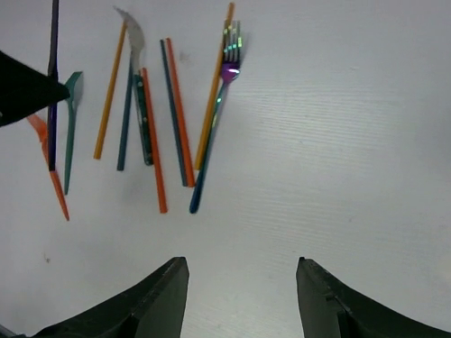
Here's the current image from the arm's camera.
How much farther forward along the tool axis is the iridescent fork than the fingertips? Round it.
around 13 in

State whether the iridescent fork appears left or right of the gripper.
left

